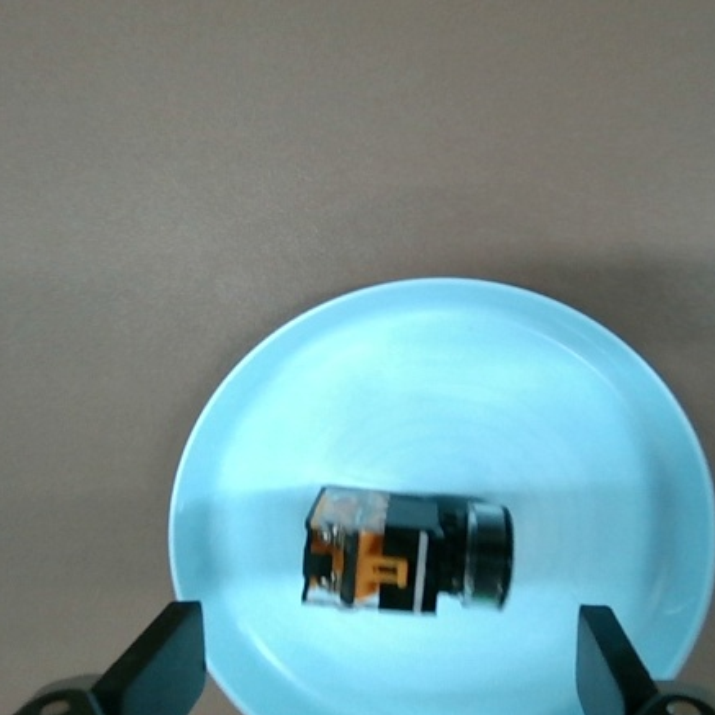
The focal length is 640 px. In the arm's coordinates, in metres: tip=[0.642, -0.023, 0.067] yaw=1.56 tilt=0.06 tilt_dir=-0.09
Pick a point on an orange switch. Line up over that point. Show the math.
Orange switch: at (408, 557)
Where the gripper would land: (398, 582)
Error right in the picture ≈ 0.003 m
Error up in the picture ≈ 0.008 m
Picture right, in the arm's axes = (cos(yaw), sin(yaw)) = (cos(1.56), sin(1.56)) = (0.011, 1.000)
Picture up, in the arm's axes = (-sin(yaw), cos(yaw)) = (-1.000, 0.011)
Move = error right · picture right + error up · picture up = 0.003 · (0.011, 1.000) + 0.008 · (-1.000, 0.011) = (-0.008, 0.003) m
Goal = tip + move = (0.642, -0.023) + (-0.008, 0.003) = (0.634, -0.020) m
Distance to move = √((-0.008)² + 0.003²) = 0.009 m
Already lined up (within 0.02 m)? 0.009 < 0.02, so yes
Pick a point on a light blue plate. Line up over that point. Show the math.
Light blue plate: at (442, 377)
Where the gripper would land: (398, 582)
Error right in the picture ≈ 0.015 m
Error up in the picture ≈ 0.061 m
Picture right, in the arm's axes = (cos(yaw), sin(yaw)) = (cos(1.56), sin(1.56)) = (0.011, 1.000)
Picture up, in the arm's axes = (-sin(yaw), cos(yaw)) = (-1.000, 0.011)
Move = error right · picture right + error up · picture up = 0.015 · (0.011, 1.000) + 0.061 · (-1.000, 0.011) = (-0.061, 0.016) m
Goal = tip + move = (0.642, -0.023) + (-0.061, 0.016) = (0.581, -0.007) m
Distance to move = √((-0.061)² + 0.016²) = 0.063 m
Already lined up (within 0.02 m)? 0.063 ≥ 0.02, so no
